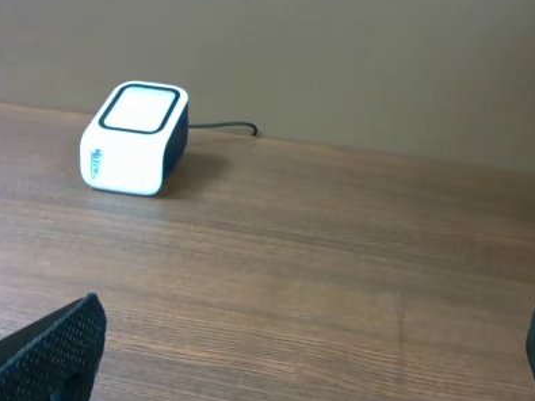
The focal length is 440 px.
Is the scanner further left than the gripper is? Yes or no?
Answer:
yes
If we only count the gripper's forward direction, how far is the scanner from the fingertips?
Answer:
350mm
